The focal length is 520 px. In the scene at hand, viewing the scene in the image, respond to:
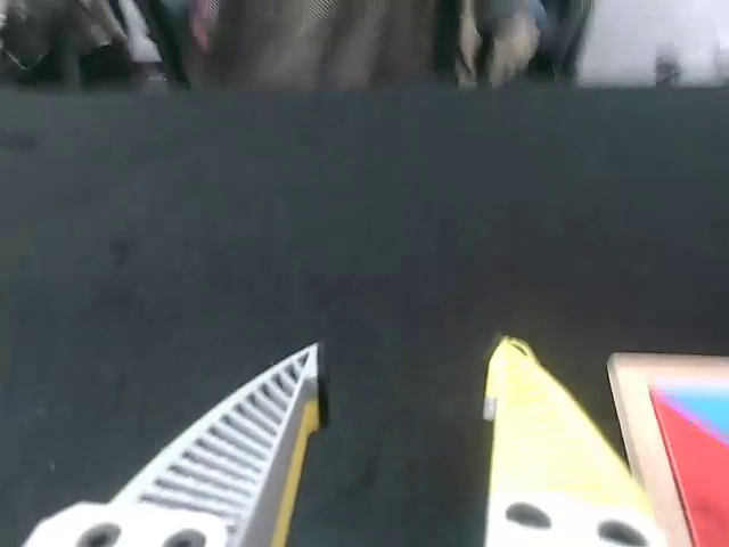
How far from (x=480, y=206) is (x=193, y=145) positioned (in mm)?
202

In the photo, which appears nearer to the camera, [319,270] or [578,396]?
[578,396]

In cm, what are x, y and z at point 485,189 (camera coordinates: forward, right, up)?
(30.4, 7.8, 4.5)

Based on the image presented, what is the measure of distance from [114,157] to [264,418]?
0.32m

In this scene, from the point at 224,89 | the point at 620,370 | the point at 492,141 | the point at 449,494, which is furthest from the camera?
the point at 224,89

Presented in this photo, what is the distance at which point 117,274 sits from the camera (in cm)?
27.9

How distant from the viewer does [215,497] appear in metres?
0.08

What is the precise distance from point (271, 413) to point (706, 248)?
0.25 metres

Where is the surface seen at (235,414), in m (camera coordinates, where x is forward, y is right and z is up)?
(0.097, -0.022, -0.028)

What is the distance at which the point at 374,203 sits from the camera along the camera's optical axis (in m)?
0.30

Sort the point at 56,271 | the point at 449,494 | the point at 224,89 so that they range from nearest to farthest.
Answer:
the point at 449,494, the point at 56,271, the point at 224,89

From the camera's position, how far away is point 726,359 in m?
0.21

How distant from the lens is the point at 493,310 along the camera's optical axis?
24.2cm

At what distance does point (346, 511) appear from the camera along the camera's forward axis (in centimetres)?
18.5

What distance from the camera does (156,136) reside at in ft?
1.22

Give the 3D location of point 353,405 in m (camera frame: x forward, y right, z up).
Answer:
(0.215, 0.001, -0.057)

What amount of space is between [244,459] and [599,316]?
0.20 metres

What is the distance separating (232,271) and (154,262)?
46 millimetres

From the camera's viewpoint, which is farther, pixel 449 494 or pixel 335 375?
pixel 335 375

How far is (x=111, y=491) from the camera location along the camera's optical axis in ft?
0.65

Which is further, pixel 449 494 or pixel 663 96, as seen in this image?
pixel 663 96

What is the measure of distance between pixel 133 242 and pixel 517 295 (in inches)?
8.31

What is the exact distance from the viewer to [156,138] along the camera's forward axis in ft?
1.22
